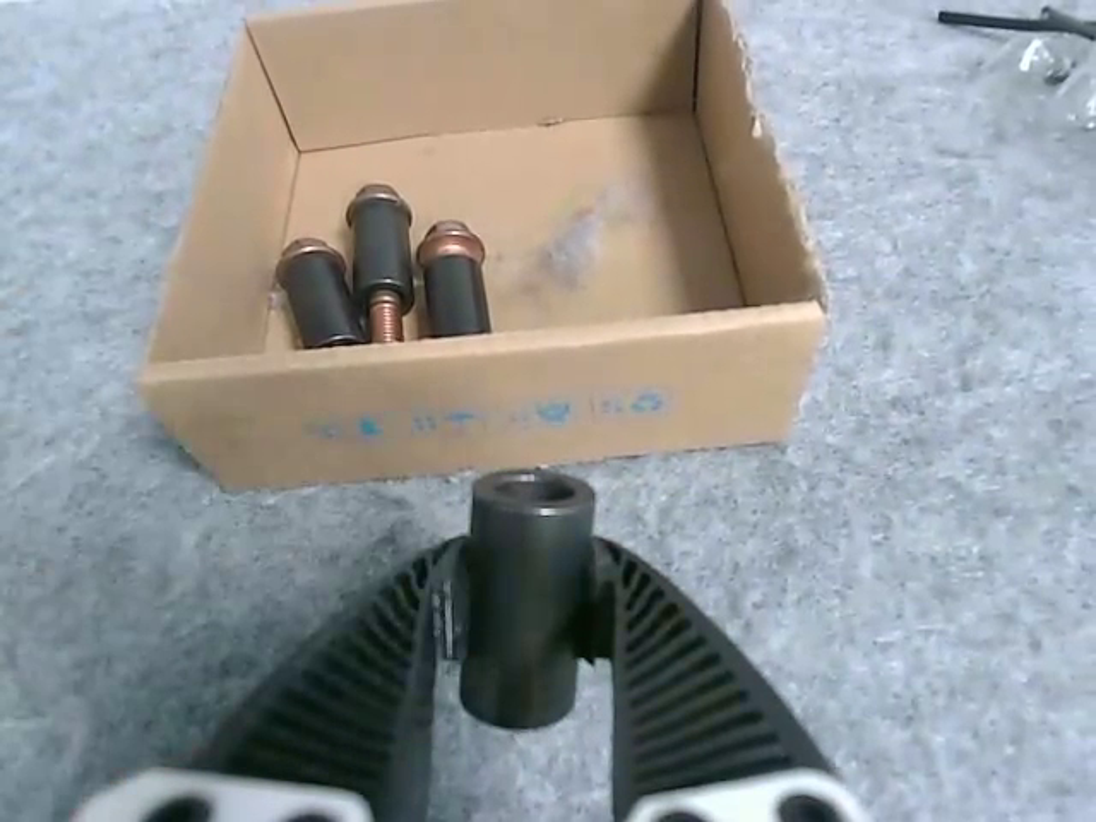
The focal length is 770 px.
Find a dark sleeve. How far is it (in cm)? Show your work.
Location: (528, 603)
Endpoints: (466, 591), (591, 606)
Span in pixels = √((591 − 466)² + (606 − 591)²) = 126 px
Real span ≈ 2.0 cm
Distance from the camera = focal length × real span / span in pixels = 770 × 2.0 / 126 = 12.2 cm
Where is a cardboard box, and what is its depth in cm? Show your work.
Location: (516, 410)
Endpoints: (173, 257), (794, 203)
Span in pixels = √((794 − 173)² + (257 − 203)²) = 623 px
Real span ≈ 15.3 cm
Distance from the camera = focal length × real span / span in pixels = 770 × 15.3 / 623 = 18.9 cm
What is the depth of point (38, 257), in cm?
26.6
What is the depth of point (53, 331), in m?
0.24
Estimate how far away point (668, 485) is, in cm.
19.9
